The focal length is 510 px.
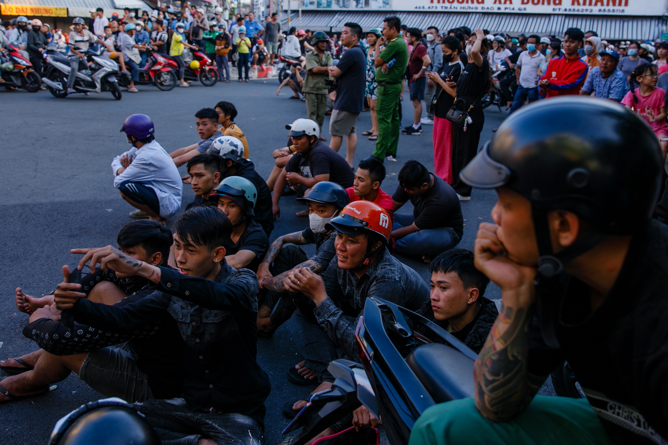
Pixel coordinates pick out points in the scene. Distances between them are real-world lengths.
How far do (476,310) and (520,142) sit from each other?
63.8 inches

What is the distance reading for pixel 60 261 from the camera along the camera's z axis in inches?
174

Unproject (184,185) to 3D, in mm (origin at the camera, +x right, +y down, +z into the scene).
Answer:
(-2006, -493, 6820)

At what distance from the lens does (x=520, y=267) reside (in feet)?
3.91

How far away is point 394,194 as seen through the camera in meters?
5.20

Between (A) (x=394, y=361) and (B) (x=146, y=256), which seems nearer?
(A) (x=394, y=361)

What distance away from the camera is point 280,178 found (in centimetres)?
580

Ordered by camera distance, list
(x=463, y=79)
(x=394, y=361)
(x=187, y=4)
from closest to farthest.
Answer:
(x=394, y=361)
(x=463, y=79)
(x=187, y=4)

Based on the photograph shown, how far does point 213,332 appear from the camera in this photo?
7.54 feet

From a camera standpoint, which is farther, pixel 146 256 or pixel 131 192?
pixel 131 192

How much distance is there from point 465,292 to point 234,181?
2.15 m

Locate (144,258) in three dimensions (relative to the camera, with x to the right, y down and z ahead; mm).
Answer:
(-1033, 197, 2770)

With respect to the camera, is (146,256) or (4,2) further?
(4,2)

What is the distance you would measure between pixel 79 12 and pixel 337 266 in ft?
90.1

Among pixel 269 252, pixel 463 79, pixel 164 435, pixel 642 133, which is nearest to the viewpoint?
pixel 642 133

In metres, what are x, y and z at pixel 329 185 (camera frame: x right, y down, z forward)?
(-0.04, -0.29, 4.06)

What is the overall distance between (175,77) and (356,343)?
14.6m

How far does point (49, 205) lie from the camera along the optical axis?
5.65m

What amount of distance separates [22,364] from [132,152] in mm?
3017

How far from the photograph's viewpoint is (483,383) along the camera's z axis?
1.25m

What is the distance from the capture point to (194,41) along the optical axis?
17.8 metres

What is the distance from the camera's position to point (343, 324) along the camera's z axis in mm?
2521

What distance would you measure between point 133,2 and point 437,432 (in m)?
30.7
